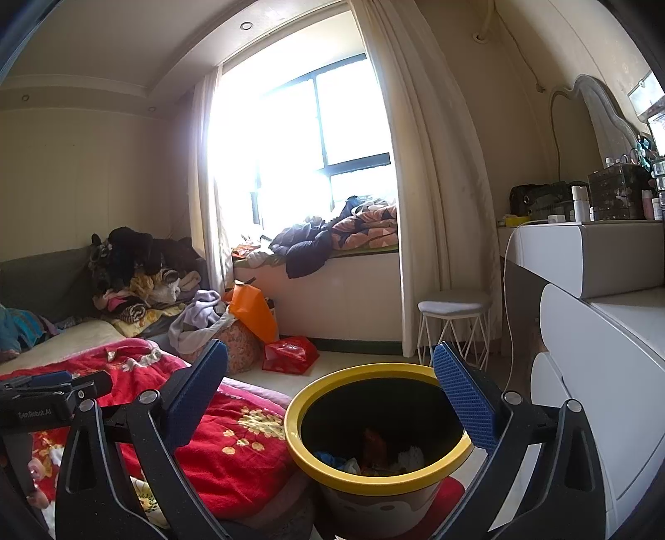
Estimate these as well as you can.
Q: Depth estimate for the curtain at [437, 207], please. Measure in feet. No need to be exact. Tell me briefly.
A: Its depth is about 4 ft.
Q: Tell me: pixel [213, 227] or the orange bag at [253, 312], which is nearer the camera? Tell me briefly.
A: The nearer one is the orange bag at [253, 312].
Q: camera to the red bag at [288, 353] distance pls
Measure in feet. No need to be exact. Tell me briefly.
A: Approximately 5 ft.
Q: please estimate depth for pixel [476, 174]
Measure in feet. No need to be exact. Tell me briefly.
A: Pixel [476, 174] sits about 4 ft away.
